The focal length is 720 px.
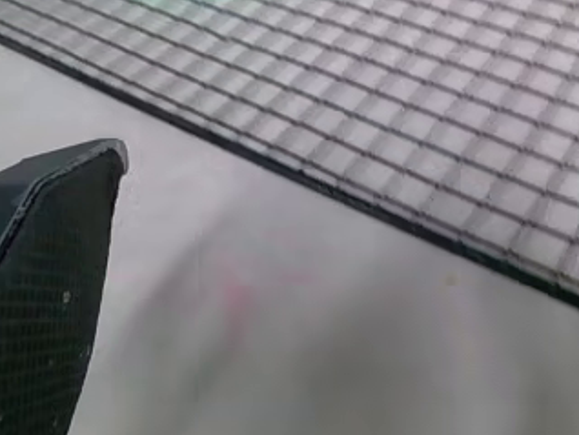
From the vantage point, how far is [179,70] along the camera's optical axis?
0.835 feet

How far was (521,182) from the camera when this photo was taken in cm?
19.8

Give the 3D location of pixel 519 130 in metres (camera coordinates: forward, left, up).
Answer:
(0.211, -0.069, 0.026)

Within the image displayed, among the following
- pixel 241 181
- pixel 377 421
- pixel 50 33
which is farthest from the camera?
pixel 50 33

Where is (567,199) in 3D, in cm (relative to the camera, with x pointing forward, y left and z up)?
(19.2, -7.5, 0.5)

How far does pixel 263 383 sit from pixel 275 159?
0.242 ft

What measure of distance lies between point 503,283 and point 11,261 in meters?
0.13

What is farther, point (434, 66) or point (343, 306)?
point (434, 66)

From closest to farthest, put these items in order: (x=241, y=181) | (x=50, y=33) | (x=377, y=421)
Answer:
1. (x=377, y=421)
2. (x=241, y=181)
3. (x=50, y=33)

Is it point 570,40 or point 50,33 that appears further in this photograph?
point 50,33

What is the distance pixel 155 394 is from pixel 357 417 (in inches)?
1.83

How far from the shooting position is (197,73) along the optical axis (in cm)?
25.2

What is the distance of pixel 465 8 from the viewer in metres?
0.26

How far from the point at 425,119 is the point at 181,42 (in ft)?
0.33

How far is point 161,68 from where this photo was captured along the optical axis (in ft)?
0.84

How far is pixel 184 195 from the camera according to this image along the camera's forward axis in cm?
21.2

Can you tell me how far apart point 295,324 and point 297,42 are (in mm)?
119

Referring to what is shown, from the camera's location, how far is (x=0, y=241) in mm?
69

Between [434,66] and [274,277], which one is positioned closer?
[274,277]

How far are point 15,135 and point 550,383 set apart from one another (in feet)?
0.59

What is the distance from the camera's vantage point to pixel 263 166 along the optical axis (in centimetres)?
21.5

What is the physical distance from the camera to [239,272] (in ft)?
0.63

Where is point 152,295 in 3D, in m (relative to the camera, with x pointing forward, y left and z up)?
(0.190, 0.036, -0.020)
